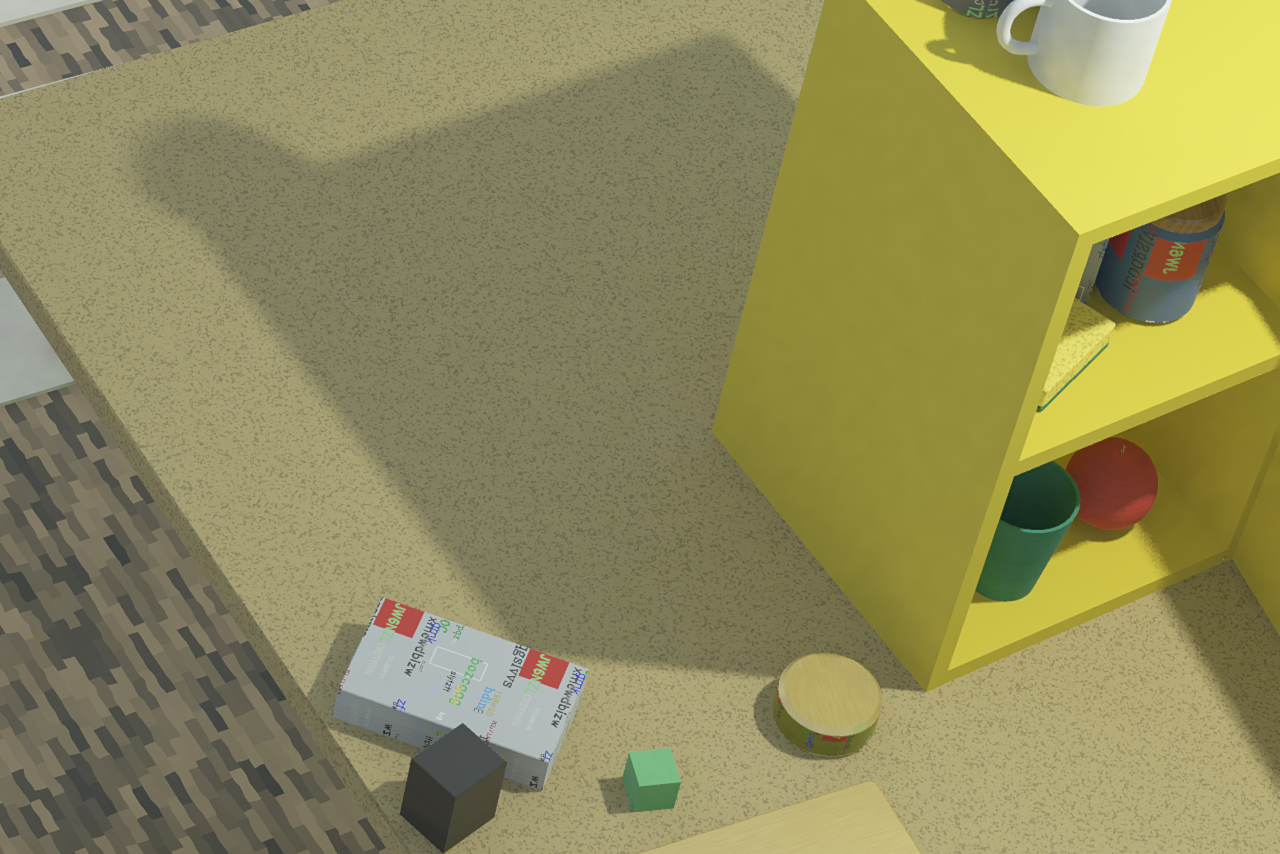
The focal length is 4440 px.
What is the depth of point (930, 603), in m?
3.564
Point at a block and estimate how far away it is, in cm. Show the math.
Location: (453, 787)
Edge pixels: (415, 828), (489, 747)
Size in the image = sqrt((489 - 415)^2 + (828 - 747)^2) = 110 px
Physical size ≈ 8.9 cm
Distance = focal length * physical size / size in the image = 4440 * 8.9 / 110 = 359.2 cm
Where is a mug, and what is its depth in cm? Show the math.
Location: (1089, 46)
Edge pixels: (1010, 53), (1153, 53)
Size in the image = 1153 - 1010 = 143 px
Physical size ≈ 10.6 cm
Distance = focal length * physical size / size in the image = 4440 * 10.6 / 143 = 329.1 cm
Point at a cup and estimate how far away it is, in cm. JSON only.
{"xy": [1028, 531], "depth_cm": 358.7}
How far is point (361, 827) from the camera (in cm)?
433.8
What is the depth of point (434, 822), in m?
3.411
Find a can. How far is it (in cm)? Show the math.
Location: (827, 704)
Edge pixels: (777, 690), (877, 719)
Size in the image = sqrt((877 - 777)^2 + (719 - 690)^2) = 104 px
Physical size ≈ 8.3 cm
Distance = focal length * physical size / size in the image = 4440 * 8.3 / 104 = 354.3 cm
